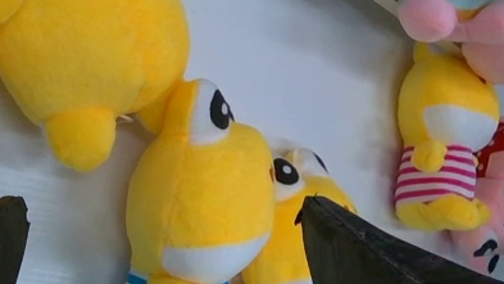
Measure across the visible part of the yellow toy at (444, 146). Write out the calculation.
True span ≈ 16.8 cm
Opposite edges: (437, 229), (454, 53)
Span in the image = √((454 − 437)² + (229 − 53)²) = 177 px
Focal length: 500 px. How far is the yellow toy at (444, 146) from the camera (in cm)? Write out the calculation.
Distance = focal length × true span ÷ span in the image = 500 × 16.8 ÷ 177 = 47.5 cm
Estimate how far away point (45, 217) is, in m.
0.302
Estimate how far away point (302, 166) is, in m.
0.385
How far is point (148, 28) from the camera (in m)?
0.247
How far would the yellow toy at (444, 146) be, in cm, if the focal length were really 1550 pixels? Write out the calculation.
Distance = focal length × true span ÷ span in the image = 1550 × 16.8 ÷ 177 = 147.1 cm
